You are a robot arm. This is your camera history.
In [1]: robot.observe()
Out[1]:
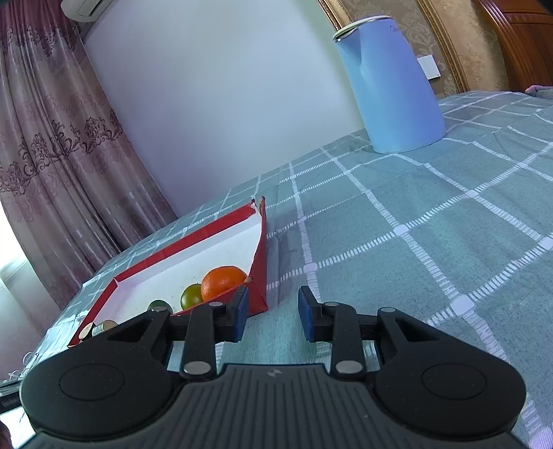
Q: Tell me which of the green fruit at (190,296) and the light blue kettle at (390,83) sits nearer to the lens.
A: The green fruit is closer.
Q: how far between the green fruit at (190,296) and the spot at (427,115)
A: About 422 mm, straight-line.
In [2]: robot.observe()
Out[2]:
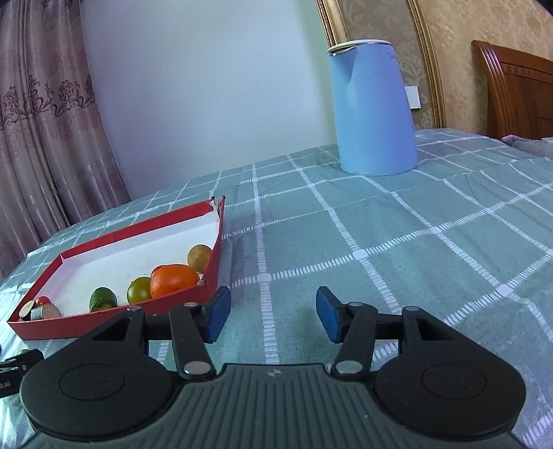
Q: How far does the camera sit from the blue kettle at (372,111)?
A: I'd estimate 356 mm.
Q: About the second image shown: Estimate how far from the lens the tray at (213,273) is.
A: Its depth is about 223 mm.
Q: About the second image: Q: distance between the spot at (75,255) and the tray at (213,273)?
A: Looks like 318 mm.
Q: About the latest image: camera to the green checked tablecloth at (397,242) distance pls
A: 228 mm, roughly.
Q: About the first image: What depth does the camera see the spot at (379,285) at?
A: Close to 174 mm.
